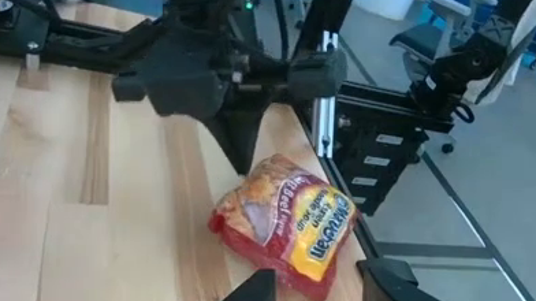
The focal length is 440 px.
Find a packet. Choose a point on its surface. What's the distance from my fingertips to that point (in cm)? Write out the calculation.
Where the fingertips would meet: pixel (327, 288), depth ≈ 11.0 cm
Packet: pixel (283, 220), depth ≈ 36.1 cm
Ahead = object depth − fingertip depth = 36.1 − 11.0 = 25.1 cm
Right of the fingertips ≈ -1.2 cm
Down from the fingertips ≈ -1.1 cm
Distance = √(ahead² + right² + down²) = √(25.1² + (-1.2)² + (-1.1)²) = 25.2 cm
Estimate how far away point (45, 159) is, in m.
0.377
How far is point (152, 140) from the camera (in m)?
0.446
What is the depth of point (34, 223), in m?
0.326
